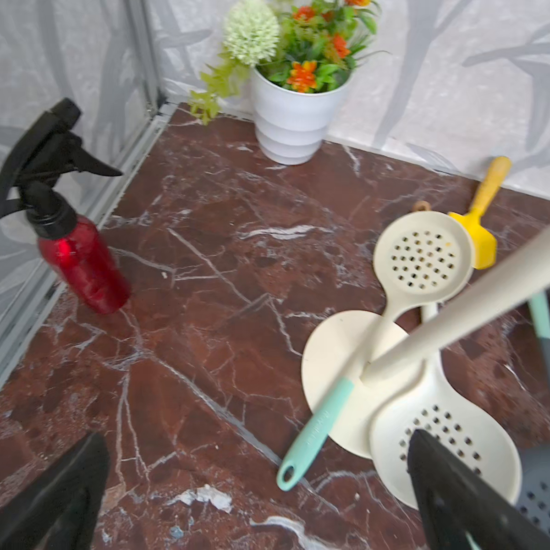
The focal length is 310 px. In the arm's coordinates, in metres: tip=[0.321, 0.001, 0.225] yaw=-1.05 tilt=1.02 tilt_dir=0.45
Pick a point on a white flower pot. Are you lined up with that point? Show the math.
White flower pot: pixel (293, 119)
Going straight down, the gripper lands at: (233, 465)
Error right in the picture ≈ 0.055 m
Error up in the picture ≈ 0.343 m
Picture right, in the arm's axes = (cos(yaw), sin(yaw)) = (cos(-1.05), sin(-1.05)) = (0.498, -0.867)
Picture up, in the arm's axes = (-sin(yaw), cos(yaw)) = (0.867, 0.498)
Move = error right × picture right + error up × picture up = 0.055 × (0.498, -0.867) + 0.343 × (0.867, 0.498) = (0.325, 0.123) m
Goal = tip + move = (0.321, 0.001) + (0.325, 0.123) = (0.646, 0.124) m
Length of the move = √(0.325² + 0.123²) = 0.347 m
Lined up (within 0.02 m)? 0.347 ≥ 0.02, so no
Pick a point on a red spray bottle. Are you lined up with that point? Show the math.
Red spray bottle: pixel (83, 266)
Going straight down, the gripper lands at: (233, 465)
Error right in the picture ≈ -0.139 m
Error up in the picture ≈ 0.136 m
Picture right, in the arm's axes = (cos(yaw), sin(yaw)) = (cos(-1.05), sin(-1.05)) = (0.498, -0.867)
Picture up, in the arm's axes = (-sin(yaw), cos(yaw)) = (0.867, 0.498)
Move = error right × picture right + error up × picture up = -0.139 × (0.498, -0.867) + 0.136 × (0.867, 0.498) = (0.049, 0.188) m
Goal = tip + move = (0.321, 0.001) + (0.049, 0.188) = (0.370, 0.189) m
Length of the move = √(0.049² + 0.188²) = 0.194 m
Lined up (within 0.02 m)? 0.194 ≥ 0.02, so no
